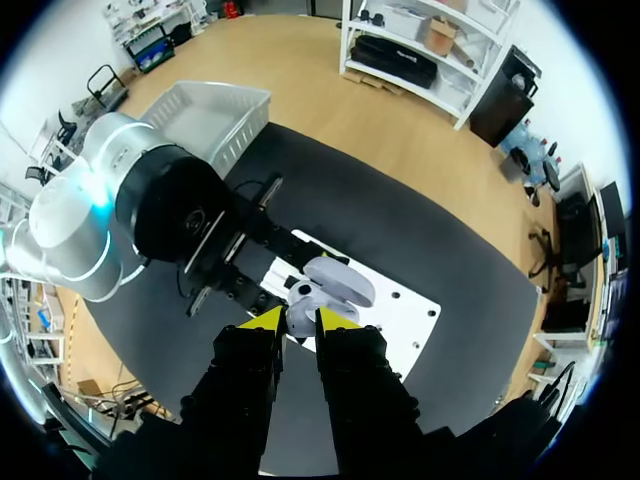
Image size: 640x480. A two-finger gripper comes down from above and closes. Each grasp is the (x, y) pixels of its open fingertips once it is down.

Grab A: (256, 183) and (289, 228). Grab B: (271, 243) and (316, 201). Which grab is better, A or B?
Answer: A

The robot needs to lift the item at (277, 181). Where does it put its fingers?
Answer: [[245, 194], [300, 216]]

